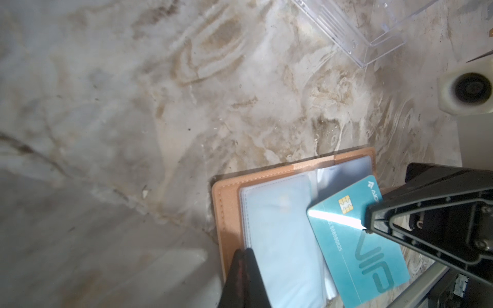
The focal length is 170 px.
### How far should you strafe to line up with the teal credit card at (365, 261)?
0.093 meters to the right

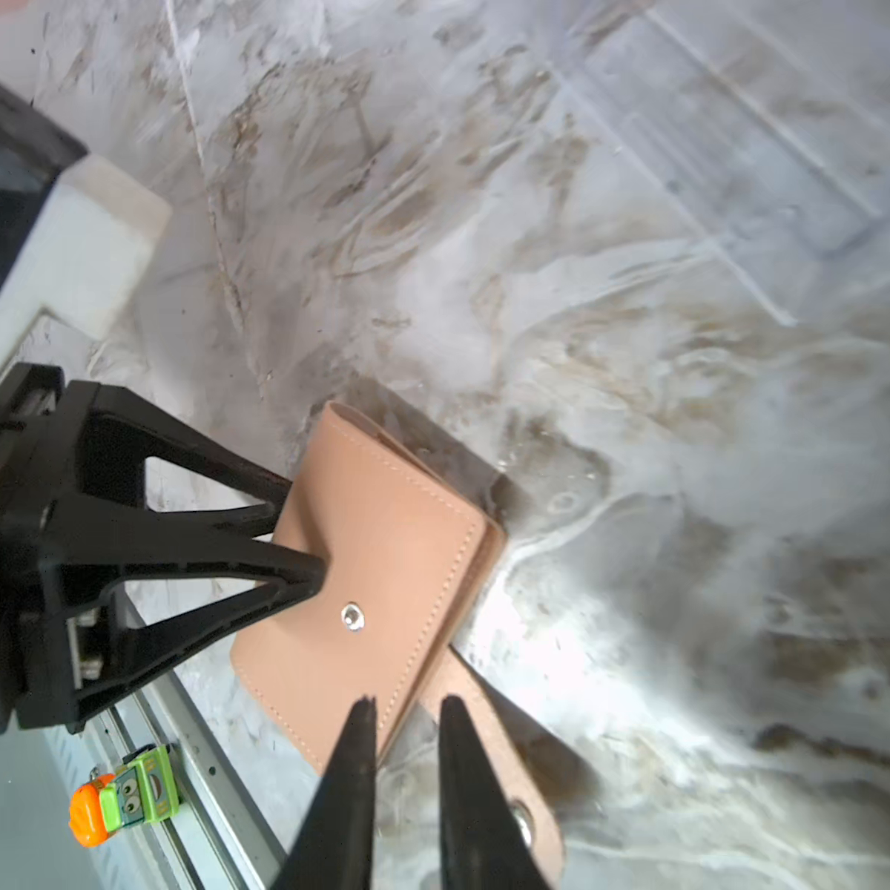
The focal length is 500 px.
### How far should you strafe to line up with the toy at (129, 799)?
0.129 meters to the left

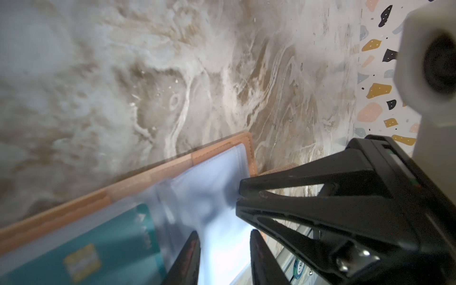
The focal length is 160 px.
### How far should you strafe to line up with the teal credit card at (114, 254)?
0.045 meters to the left

